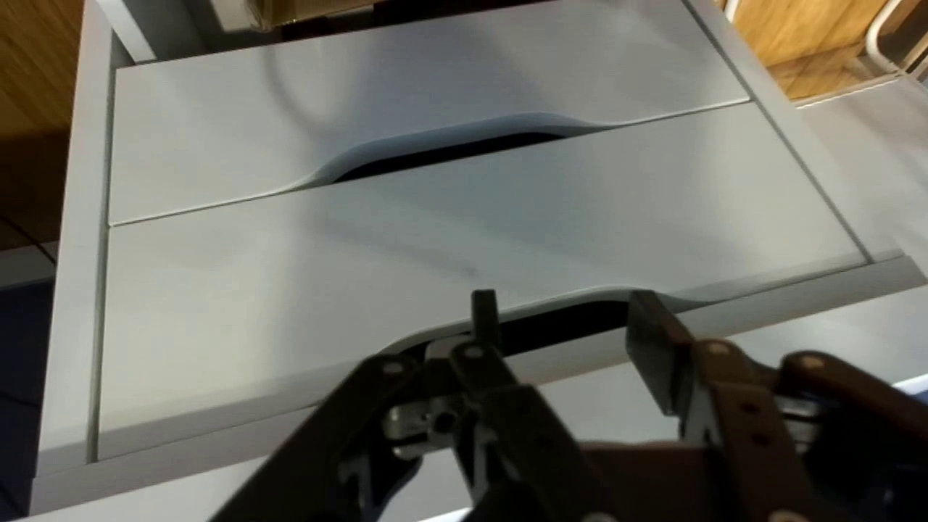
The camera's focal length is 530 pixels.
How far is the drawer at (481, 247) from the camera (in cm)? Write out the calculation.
Real size ≈ 31.0 cm
Opposite edges: (103, 344), (799, 167)
Apparent size = √((799 - 103)² + (344 - 167)²) = 718 px
Distance from the camera = focal length · real size / apparent size = 530 · 31.0 / 718 = 22.9 cm
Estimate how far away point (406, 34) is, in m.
0.293
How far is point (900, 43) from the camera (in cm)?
111.0
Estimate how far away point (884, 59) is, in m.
1.122
